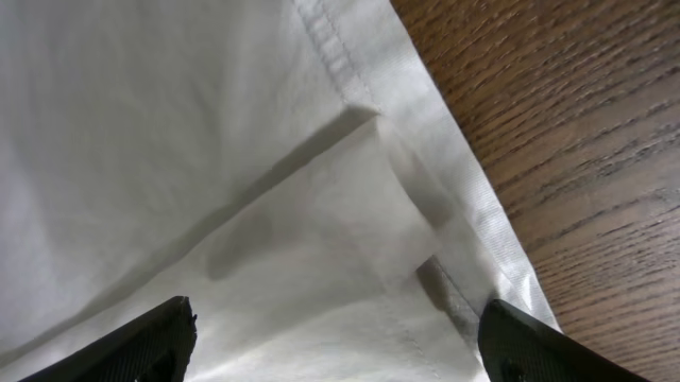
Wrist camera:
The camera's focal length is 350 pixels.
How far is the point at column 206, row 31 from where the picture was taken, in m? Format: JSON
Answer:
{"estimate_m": 0.10}
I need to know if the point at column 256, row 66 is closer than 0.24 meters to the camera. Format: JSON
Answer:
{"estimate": true}
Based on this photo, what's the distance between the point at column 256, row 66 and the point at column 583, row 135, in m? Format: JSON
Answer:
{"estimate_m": 0.09}
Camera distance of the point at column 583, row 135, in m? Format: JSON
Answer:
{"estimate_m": 0.08}
